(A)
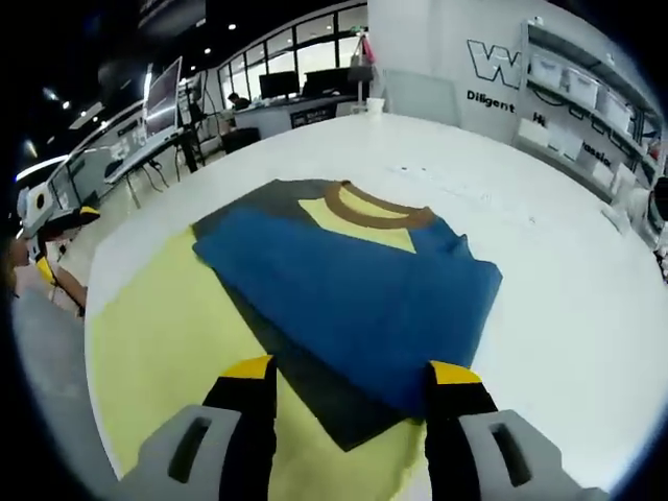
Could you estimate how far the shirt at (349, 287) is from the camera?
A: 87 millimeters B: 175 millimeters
B
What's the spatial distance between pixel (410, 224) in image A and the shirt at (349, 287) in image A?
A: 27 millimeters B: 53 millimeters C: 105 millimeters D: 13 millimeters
C
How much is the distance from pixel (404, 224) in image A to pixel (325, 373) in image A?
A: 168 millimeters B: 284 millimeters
A
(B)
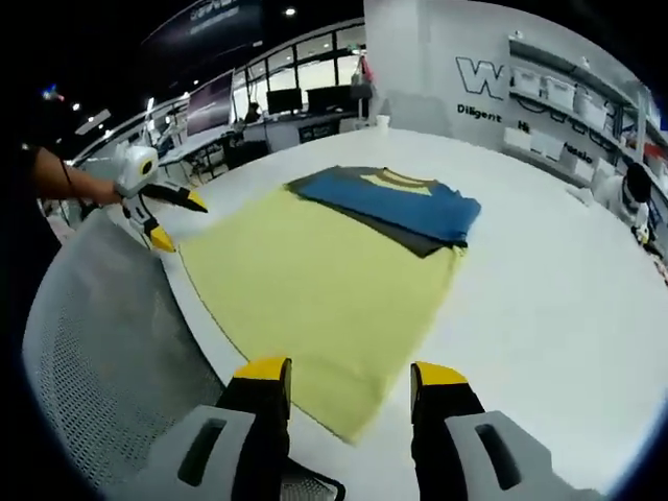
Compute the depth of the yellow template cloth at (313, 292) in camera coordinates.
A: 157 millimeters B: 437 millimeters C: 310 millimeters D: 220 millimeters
D
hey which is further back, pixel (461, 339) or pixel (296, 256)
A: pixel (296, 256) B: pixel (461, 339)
A
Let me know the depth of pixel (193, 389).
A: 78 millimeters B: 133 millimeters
B
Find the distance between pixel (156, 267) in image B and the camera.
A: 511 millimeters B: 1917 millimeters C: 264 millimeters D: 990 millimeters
C
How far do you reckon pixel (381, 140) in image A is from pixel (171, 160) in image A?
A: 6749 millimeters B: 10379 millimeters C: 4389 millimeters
C
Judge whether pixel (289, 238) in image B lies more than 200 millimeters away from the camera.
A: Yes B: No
A
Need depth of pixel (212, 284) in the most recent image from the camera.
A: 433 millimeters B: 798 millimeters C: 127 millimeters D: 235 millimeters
D
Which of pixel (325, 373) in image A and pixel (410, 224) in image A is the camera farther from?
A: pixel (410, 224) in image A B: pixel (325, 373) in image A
A
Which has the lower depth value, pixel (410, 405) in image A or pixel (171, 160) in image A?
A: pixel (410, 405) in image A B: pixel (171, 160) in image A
A
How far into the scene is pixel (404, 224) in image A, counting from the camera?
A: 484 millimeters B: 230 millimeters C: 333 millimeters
B
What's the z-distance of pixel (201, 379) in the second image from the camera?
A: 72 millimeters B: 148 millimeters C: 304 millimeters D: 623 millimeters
B
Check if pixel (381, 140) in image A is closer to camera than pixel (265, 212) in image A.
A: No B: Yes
A
